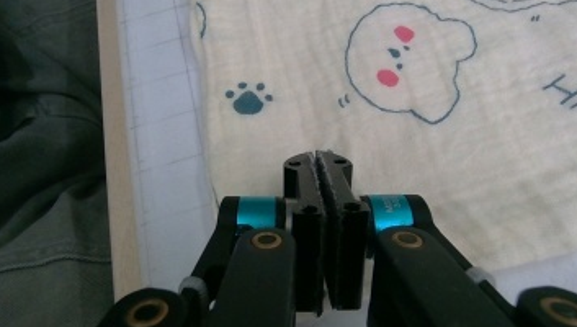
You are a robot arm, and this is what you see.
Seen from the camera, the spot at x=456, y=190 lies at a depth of 11.3 centimeters.
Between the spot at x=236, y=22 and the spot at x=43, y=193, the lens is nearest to the spot at x=236, y=22.
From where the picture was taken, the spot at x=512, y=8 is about 14.6 centimeters away.
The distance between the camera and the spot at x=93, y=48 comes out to 27.2 centimeters.
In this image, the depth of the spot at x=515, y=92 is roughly 12.8 centimeters.
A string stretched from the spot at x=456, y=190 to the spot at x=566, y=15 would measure 9.2 centimeters.
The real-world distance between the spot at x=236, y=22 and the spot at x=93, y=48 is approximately 17.7 centimeters.
